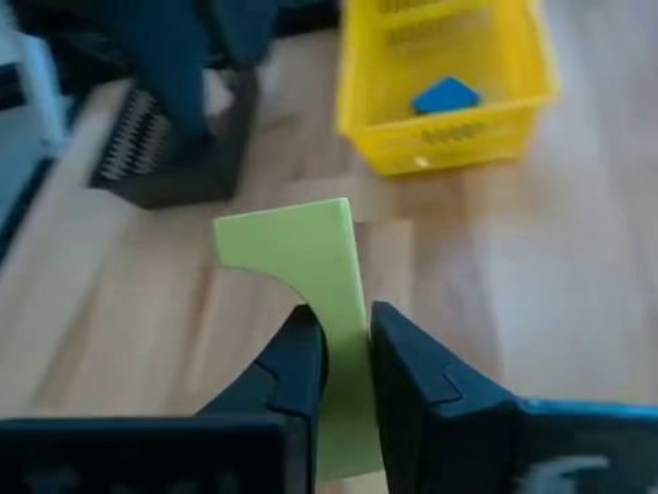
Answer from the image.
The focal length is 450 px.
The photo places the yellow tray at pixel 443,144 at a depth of 0.265 metres.
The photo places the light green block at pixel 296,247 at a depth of 0.093 metres.
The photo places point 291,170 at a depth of 0.334 metres.
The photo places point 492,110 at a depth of 0.234 metres.
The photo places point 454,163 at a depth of 0.285 metres.
